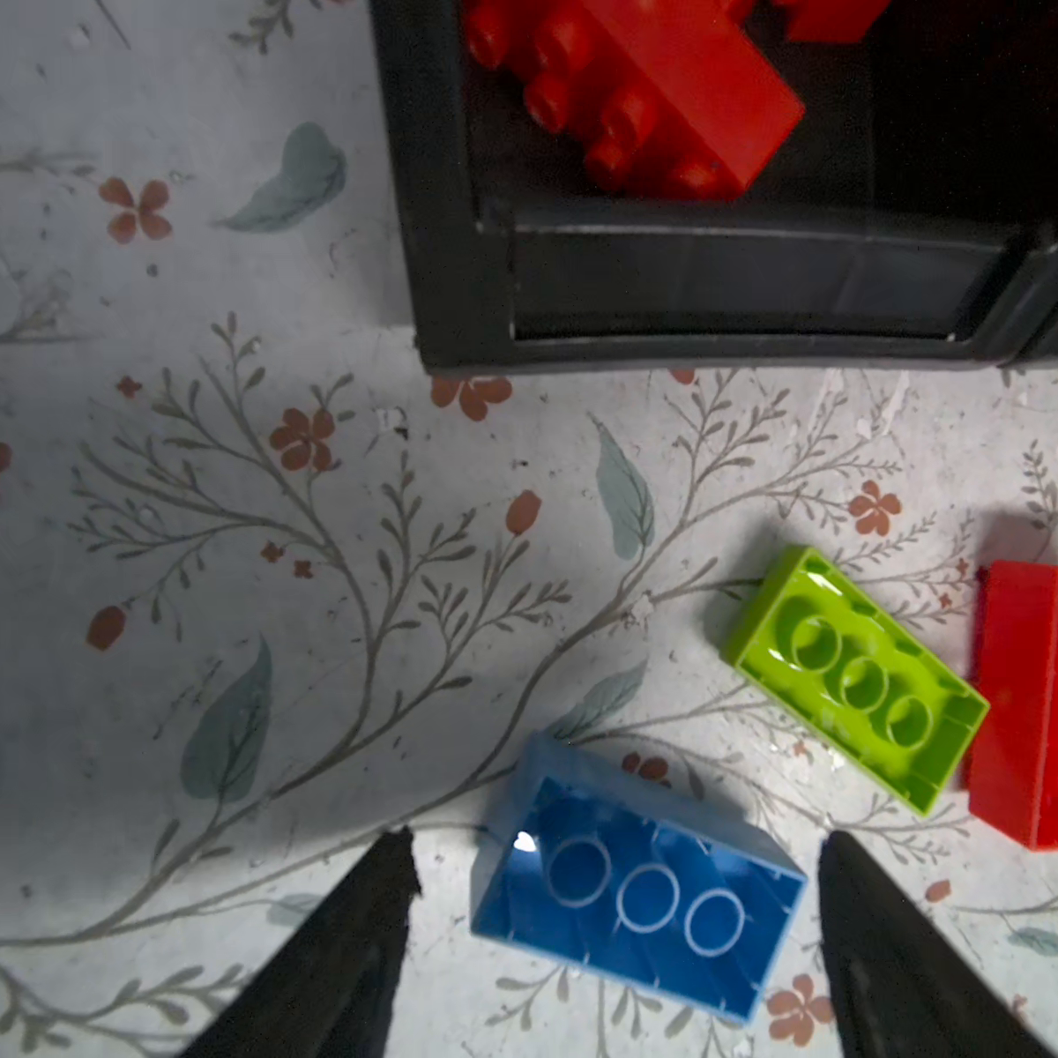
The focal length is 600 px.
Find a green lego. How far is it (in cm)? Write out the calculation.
Pixel: (819, 648)
Opposite edges: (817, 732), (900, 626)
Apparent size = √((900 - 817)² + (732 - 626)²) = 135 px
Real size ≈ 3.1 cm
Depth = focal length × real size / apparent size = 600 × 3.1 / 135 = 13.8 cm
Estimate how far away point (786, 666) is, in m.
0.141
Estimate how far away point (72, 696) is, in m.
0.114
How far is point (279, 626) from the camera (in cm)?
12.2
